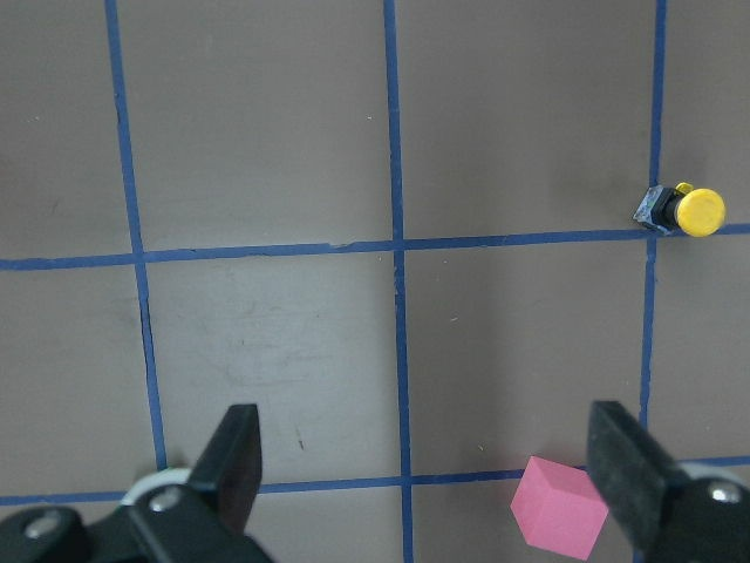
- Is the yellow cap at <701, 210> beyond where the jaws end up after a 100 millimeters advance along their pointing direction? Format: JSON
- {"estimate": true}
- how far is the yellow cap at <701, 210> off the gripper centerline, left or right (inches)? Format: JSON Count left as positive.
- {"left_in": -9.2}
